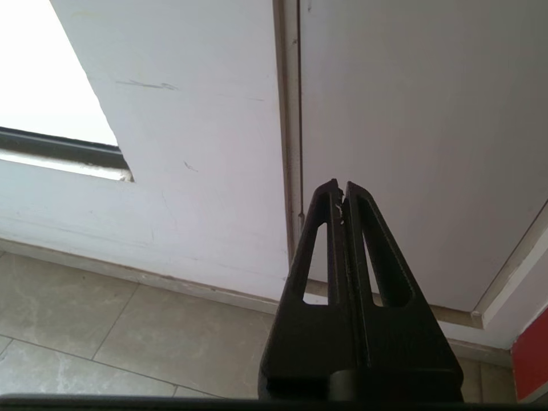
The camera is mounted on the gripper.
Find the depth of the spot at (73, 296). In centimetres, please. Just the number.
136.9
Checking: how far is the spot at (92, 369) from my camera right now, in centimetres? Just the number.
118.4
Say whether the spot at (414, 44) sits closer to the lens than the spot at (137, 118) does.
Yes.
